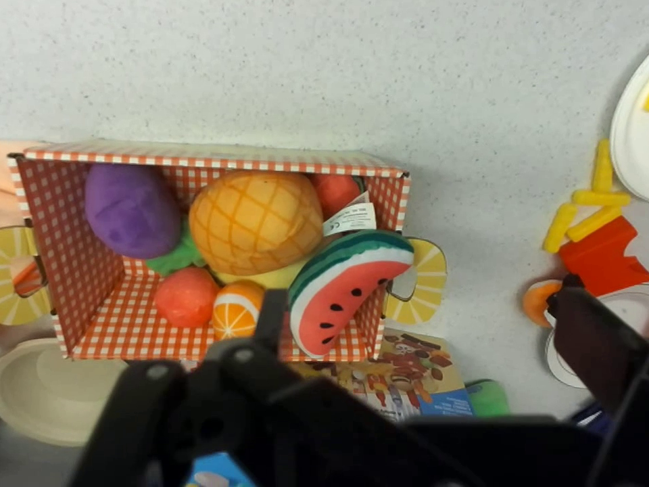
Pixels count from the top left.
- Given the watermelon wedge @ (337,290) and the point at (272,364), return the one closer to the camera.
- the point at (272,364)
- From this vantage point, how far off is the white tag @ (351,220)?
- 0.375 m
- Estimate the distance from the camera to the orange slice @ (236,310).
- 0.400 m
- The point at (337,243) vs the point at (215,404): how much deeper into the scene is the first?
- 0.254 m
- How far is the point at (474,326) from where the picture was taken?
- 0.560 m
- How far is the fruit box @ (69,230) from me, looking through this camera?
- 0.384 m
